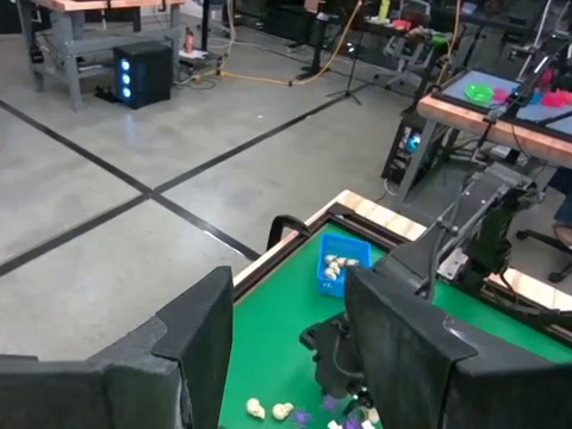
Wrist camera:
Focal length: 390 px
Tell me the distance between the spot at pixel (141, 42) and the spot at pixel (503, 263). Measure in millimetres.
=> about 3497 mm
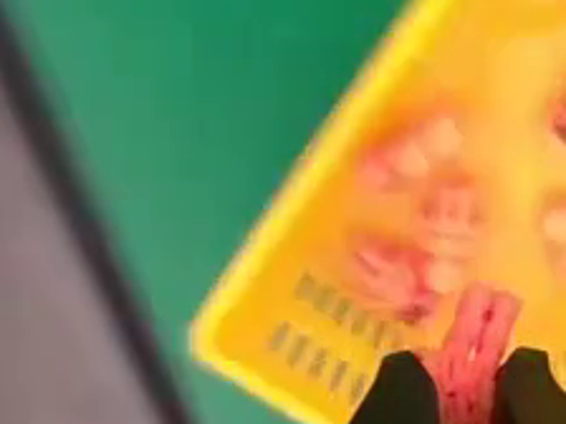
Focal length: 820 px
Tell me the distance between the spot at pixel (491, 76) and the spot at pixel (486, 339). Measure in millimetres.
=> about 134 mm
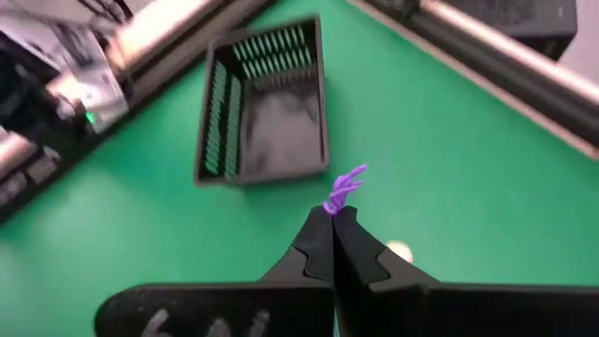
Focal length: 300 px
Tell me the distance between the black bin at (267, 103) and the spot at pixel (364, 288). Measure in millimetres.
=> about 287 mm
